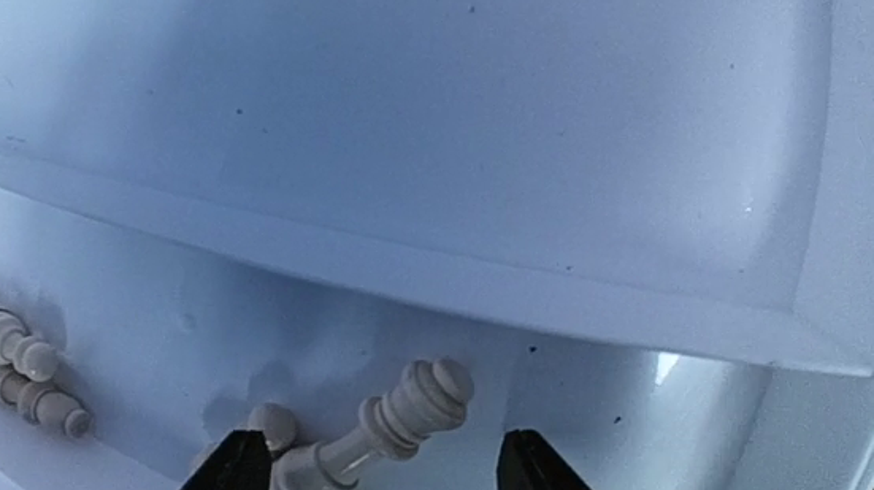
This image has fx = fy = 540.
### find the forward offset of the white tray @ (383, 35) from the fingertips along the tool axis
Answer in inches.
1.7 in

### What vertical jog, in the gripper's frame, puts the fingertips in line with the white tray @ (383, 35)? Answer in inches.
up by 2.8 in

